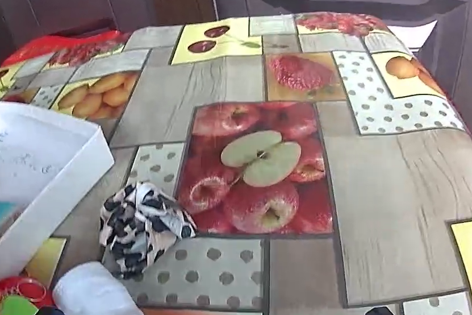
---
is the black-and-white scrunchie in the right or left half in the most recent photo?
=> Left.
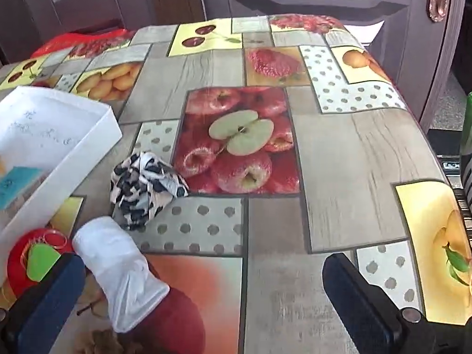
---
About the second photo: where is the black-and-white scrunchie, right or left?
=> Left.
